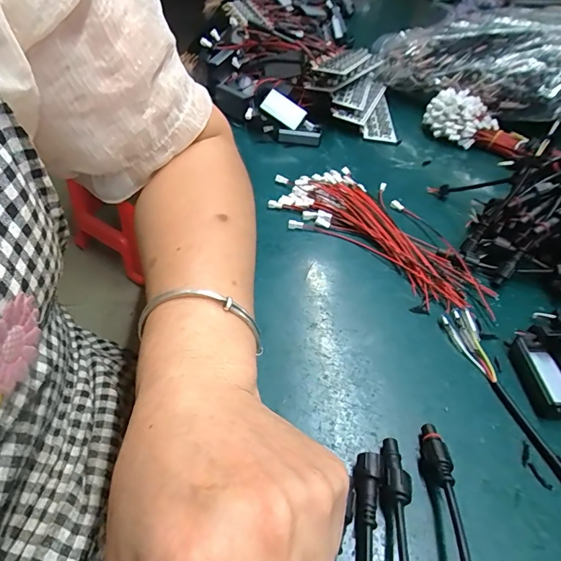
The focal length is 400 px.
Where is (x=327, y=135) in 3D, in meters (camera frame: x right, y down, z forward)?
(0.056, -0.175, 0.485)

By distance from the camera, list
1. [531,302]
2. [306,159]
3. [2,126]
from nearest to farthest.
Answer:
[2,126] < [531,302] < [306,159]

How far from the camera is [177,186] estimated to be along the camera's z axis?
0.249 metres

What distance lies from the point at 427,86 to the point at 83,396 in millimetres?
566

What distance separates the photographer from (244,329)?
0.203 metres

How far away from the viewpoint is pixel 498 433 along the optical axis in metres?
0.224

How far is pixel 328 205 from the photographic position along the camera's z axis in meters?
0.374

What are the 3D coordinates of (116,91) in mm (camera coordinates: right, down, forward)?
(-87, -101, 214)

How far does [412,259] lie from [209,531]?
0.258 m

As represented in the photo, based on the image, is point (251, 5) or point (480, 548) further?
point (251, 5)

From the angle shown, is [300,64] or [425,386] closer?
[425,386]

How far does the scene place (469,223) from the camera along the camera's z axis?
14.46 inches

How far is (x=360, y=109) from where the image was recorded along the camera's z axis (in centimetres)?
50.5

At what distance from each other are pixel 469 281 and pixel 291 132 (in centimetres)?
27.1

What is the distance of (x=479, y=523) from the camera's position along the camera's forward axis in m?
0.191

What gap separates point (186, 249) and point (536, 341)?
0.229m

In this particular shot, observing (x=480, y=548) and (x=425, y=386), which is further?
(x=425, y=386)

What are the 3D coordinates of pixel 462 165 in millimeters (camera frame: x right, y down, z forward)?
(224, -142, 495)

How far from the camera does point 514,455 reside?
0.214m

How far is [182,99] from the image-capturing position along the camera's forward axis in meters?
0.253

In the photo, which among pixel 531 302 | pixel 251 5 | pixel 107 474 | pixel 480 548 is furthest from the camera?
pixel 251 5

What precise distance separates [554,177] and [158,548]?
1.196ft

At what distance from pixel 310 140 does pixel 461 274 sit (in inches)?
9.78
